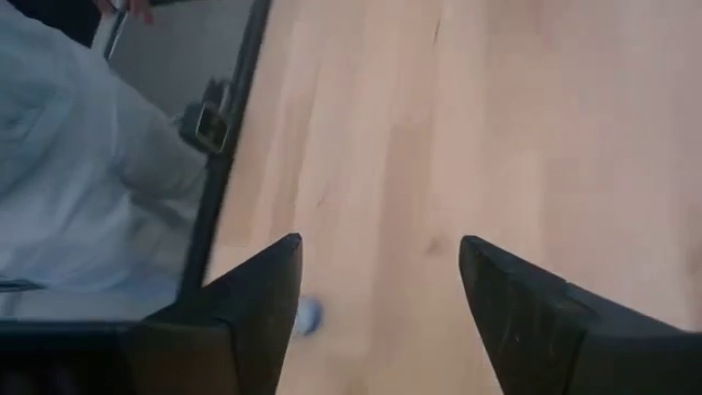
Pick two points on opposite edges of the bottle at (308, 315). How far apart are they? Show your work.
Real size ≈ 3.3 cm
Endpoints: (308, 296), (308, 334)
Size in the image = 334 - 296 = 38 px
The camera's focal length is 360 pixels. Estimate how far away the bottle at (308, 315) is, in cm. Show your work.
Depth = focal length * real size / size in the image = 360 * 3.3 / 38 = 31.3 cm
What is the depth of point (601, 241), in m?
0.282
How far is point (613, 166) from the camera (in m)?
0.298
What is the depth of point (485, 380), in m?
0.274
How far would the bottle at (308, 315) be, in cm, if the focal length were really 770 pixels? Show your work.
Depth = focal length * real size / size in the image = 770 * 3.3 / 38 = 66.9 cm
